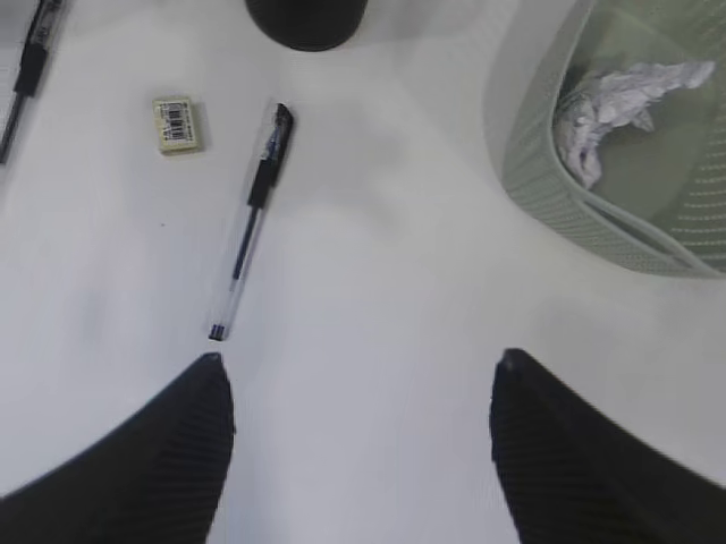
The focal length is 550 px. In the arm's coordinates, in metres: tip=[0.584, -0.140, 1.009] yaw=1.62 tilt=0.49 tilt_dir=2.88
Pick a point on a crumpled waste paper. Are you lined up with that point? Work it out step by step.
Crumpled waste paper: pixel (613, 108)
Spot straight below the gripper: (294, 304)
Gap right in the picture ≈ 0.179 m
Gap up in the picture ≈ 0.112 m
Picture right, in the arm's axes = (cos(yaw), sin(yaw)) = (cos(1.62), sin(1.62)) = (-0.049, 0.999)
Picture up, in the arm's axes = (-sin(yaw), cos(yaw)) = (-0.999, -0.049)
Move = gap right · picture right + gap up · picture up = 0.179 · (-0.049, 0.999) + 0.112 · (-0.999, -0.049) = (-0.121, 0.173) m
Goal = tip + move = (0.584, -0.140) + (-0.121, 0.173) = (0.463, 0.033) m
Length of the move = √((-0.121)² + 0.173²) = 0.211 m
Lined up (within 0.02 m)? 0.211 ≥ 0.02, so no
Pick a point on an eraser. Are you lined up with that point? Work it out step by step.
Eraser: pixel (176, 124)
Spot straight below the gripper: (294, 304)
Gap right in the picture ≈ -0.069 m
Gap up in the picture ≈ 0.108 m
Picture right, in the arm's axes = (cos(yaw), sin(yaw)) = (cos(1.62), sin(1.62)) = (-0.049, 0.999)
Picture up, in the arm's axes = (-sin(yaw), cos(yaw)) = (-0.999, -0.049)
Move = gap right · picture right + gap up · picture up = -0.069 · (-0.049, 0.999) + 0.108 · (-0.999, -0.049) = (-0.105, -0.074) m
Goal = tip + move = (0.584, -0.140) + (-0.105, -0.074) = (0.479, -0.214) m
Length of the move = √((-0.105)² + (-0.074)²) = 0.128 m
Lined up (within 0.02 m)? 0.128 ≥ 0.02, so no
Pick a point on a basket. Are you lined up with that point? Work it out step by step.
Basket: pixel (533, 149)
Spot straight below the gripper: (294, 304)
Gap right in the picture ≈ 0.124 m
Gap up in the picture ≈ 0.085 m
Picture right, in the arm's axes = (cos(yaw), sin(yaw)) = (cos(1.62), sin(1.62)) = (-0.049, 0.999)
Picture up, in the arm's axes = (-sin(yaw), cos(yaw)) = (-0.999, -0.049)
Move = gap right · picture right + gap up · picture up = 0.124 · (-0.049, 0.999) + 0.085 · (-0.999, -0.049) = (-0.091, 0.120) m
Goal = tip + move = (0.584, -0.140) + (-0.091, 0.120) = (0.493, -0.020) m
Length of the move = √((-0.091)² + 0.120²) = 0.151 m
Lined up (within 0.02 m)? 0.151 ≥ 0.02, so no
